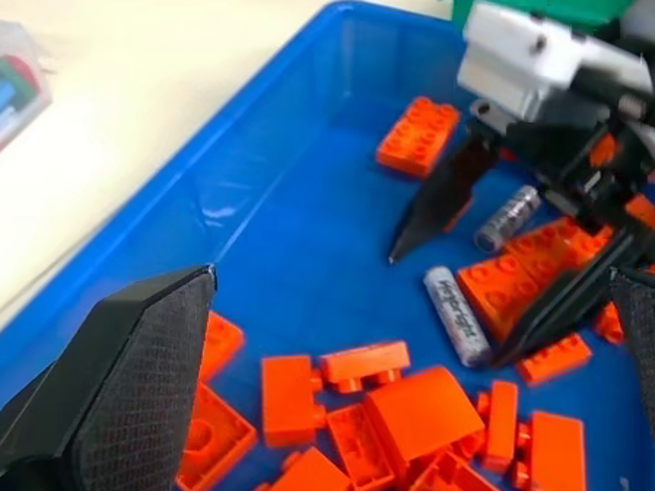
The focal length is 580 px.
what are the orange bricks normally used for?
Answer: they're toy bricks you snap together to build things.
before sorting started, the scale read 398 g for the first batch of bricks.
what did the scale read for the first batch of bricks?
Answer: 398 g
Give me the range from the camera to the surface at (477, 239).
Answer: 0.280 m
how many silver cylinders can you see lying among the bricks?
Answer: there are two silver cylinders.
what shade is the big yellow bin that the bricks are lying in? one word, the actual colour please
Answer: blue
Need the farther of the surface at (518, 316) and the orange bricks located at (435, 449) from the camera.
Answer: the surface at (518, 316)
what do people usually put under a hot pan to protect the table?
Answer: a trivet or heat mat
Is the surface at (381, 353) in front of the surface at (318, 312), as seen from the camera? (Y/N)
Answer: Y
